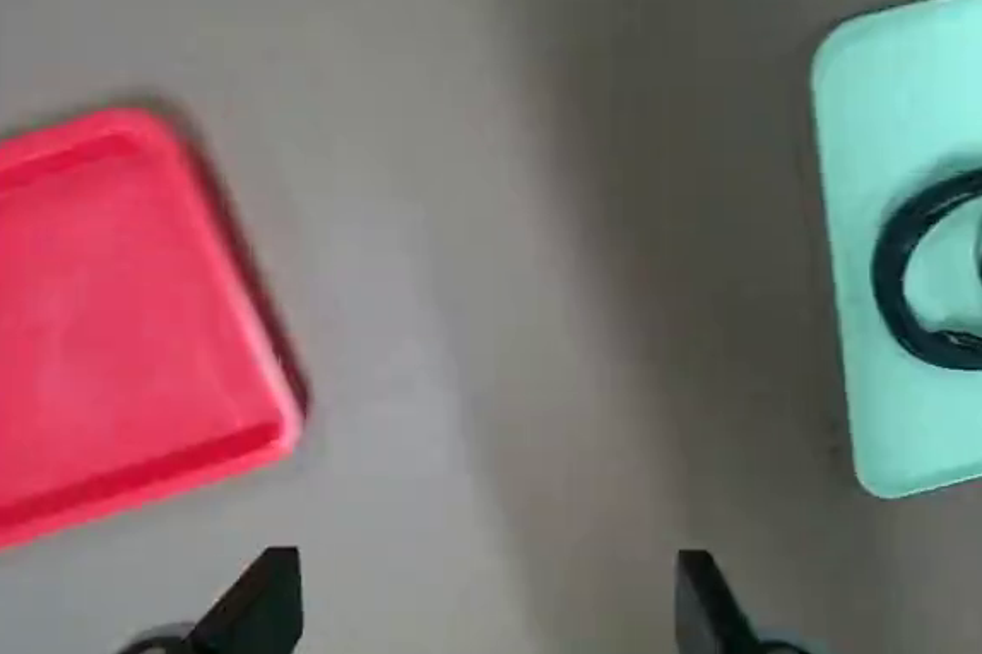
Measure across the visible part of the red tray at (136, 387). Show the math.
True size ~ 26.2 cm
Opposite edges: (32, 134), (145, 501)
Size in pixels = sqrt((145 - 32)**2 + (501 - 134)**2) = 384 px
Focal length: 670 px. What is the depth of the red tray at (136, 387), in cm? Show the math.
Depth = focal length * true size / size in pixels = 670 * 26.2 / 384 = 45.7 cm
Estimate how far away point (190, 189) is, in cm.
44.1
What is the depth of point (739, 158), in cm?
47.1
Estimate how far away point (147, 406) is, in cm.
49.3
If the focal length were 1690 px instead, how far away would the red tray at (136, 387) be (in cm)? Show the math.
Depth = focal length * true size / size in pixels = 1690 * 26.2 / 384 = 115.3 cm
